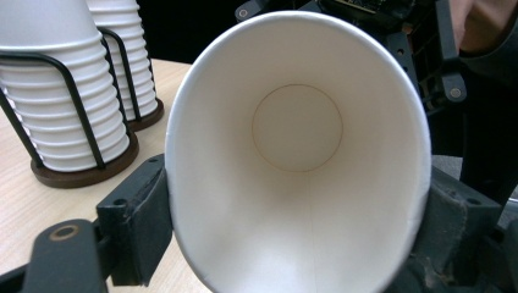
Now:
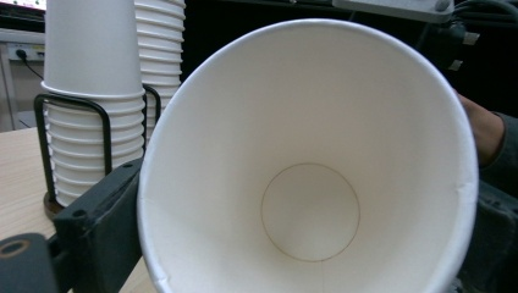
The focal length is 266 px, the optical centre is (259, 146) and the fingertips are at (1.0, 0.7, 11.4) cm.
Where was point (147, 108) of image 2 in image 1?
[110, 54]
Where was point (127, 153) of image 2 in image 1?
[102, 106]
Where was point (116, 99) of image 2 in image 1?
[71, 48]
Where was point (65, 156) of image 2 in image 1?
[36, 120]
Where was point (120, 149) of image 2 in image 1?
[93, 103]
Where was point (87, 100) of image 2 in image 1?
[38, 54]
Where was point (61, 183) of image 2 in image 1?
[43, 148]
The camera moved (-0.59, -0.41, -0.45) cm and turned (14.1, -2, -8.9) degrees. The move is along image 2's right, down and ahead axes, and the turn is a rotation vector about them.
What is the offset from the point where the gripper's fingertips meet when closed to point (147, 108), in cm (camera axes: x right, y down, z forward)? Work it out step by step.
In image 1: (110, 54)
Lens distortion: small
Without the rotation = (110, 54) rotated by (-14.1, 2, 8.9) degrees = (140, 104)
Shift in x = 140 - 147 = -7 px, too small to triangulate
Depth by eye: about 32.7 cm
Right of the camera = (x - centre x) * depth / focal length = (147 - 259) * 32.7 / 266 = -13.8 cm
Down from the camera = (y - centre y) * depth / focal length = (108 - 146) * 32.7 / 266 = -4.7 cm
Offset = (right, down, depth) - fingertips = (-13.8, -4.7, 32.7) - (1.0, 0.7, 11.4) = (-14.8, -5.4, 21.3) cm
Between the fingers? no
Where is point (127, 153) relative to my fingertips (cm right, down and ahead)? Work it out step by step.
In image 1: (102, 106)
Lens distortion: small
Without the rotation = (102, 106) rotated by (-14.1, 2, 8.9) degrees = (120, 149)
Shift in x = 120 - 127 = -7 px, too small to triangulate
Depth by eye: about 27.0 cm
Right of the camera = (x - centre x) * depth / focal length = (127 - 259) * 27.0 / 266 = -13.4 cm
Down from the camera = (y - centre y) * depth / focal length = (153 - 146) * 27.0 / 266 = 0.7 cm
Offset = (right, down, depth) - fingertips = (-13.4, 0.7, 27.0) - (1.0, 0.7, 11.4) = (-14.4, 0.0, 15.6) cm
Between the fingers? no
